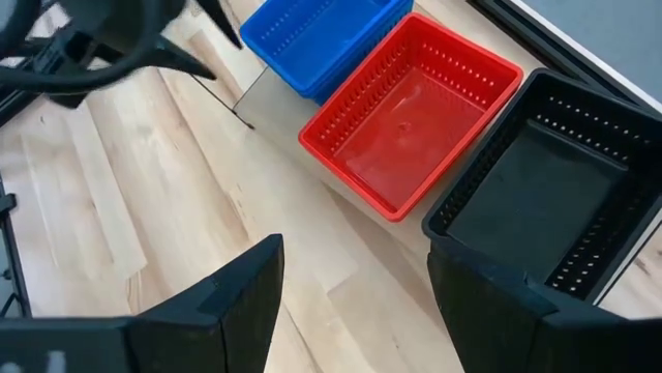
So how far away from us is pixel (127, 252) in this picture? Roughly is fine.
Roughly 18 inches
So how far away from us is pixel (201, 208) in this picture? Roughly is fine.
Roughly 18 inches
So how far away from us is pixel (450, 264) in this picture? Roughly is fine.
Roughly 4 inches
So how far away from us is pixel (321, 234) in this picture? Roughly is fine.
Roughly 15 inches
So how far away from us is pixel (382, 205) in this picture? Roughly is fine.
Roughly 11 inches
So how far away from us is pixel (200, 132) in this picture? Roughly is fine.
Roughly 19 inches
